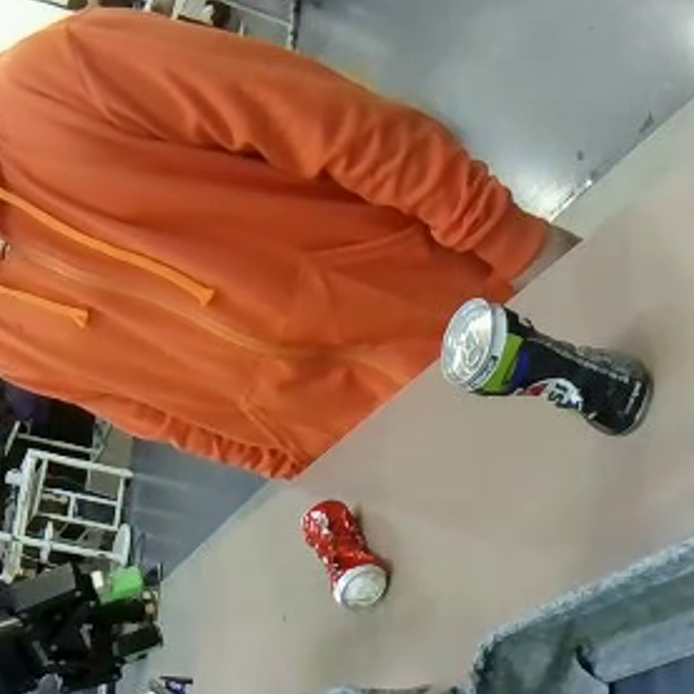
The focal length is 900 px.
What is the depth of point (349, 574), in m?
0.814
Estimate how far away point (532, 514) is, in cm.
65.6
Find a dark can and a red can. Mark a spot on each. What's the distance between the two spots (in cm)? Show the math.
Dark can: at (497, 354), depth ≈ 51.7 cm
Red can: at (357, 574), depth ≈ 81.4 cm
Gap in the image plane ≈ 18.4 cm
Depth gap = 81.4 - 51.7 = 29.7 cm
Straight-line distance = √(gap in the image plane² + depth gap²) = √(18.4² + 29.7²) = 34.9 cm
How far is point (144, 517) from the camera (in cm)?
579.1
